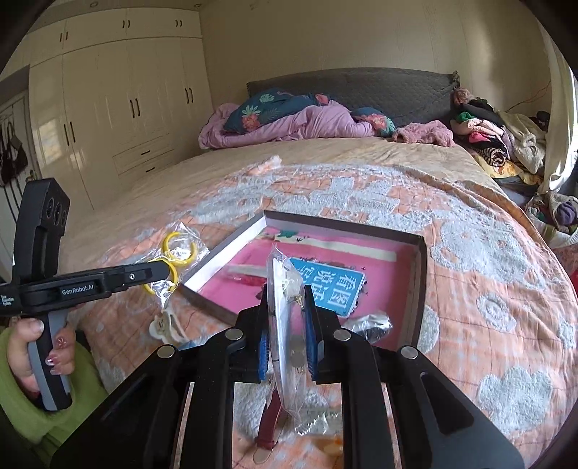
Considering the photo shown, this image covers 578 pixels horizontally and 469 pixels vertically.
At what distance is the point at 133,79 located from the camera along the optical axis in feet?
4.805

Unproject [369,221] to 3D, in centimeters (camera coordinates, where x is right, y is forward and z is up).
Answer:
(16.7, 43.0, 3.2)

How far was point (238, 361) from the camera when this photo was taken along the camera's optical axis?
2.74 inches

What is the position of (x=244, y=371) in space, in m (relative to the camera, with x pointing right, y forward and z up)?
(-0.015, 0.067, -0.047)

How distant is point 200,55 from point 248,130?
2.009 m

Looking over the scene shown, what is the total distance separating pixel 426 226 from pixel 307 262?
265mm

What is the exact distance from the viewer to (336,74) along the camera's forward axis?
1.633 meters

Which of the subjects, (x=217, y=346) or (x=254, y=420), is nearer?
(x=217, y=346)

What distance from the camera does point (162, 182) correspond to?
1.030 meters

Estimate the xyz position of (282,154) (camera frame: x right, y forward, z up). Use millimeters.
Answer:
(-23, 1091, 427)

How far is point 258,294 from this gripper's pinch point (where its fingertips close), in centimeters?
18.1

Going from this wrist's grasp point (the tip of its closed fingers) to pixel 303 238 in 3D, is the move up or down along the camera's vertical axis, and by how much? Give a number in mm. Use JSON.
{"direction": "up", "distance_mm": 34}

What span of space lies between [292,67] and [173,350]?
2601 mm

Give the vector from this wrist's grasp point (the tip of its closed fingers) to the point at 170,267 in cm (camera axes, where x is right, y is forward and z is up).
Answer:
(-11.3, 6.2, 0.7)

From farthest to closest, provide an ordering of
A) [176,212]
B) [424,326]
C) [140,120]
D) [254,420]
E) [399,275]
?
[140,120]
[176,212]
[399,275]
[424,326]
[254,420]

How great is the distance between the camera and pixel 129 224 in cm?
60.8

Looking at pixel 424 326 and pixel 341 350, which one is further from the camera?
pixel 424 326

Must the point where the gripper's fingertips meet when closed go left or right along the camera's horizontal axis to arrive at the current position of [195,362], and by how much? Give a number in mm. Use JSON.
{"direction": "left", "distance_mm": 35}

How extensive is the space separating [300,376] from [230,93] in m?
3.031

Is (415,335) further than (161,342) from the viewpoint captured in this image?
No

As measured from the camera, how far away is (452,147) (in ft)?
3.297

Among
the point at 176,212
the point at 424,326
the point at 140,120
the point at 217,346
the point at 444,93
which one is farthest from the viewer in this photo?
the point at 140,120

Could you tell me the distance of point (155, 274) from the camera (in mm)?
172

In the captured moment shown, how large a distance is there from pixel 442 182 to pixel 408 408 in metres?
0.686

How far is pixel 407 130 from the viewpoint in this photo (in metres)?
1.156

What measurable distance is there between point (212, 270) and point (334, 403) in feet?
0.864

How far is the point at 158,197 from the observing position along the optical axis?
2.615ft
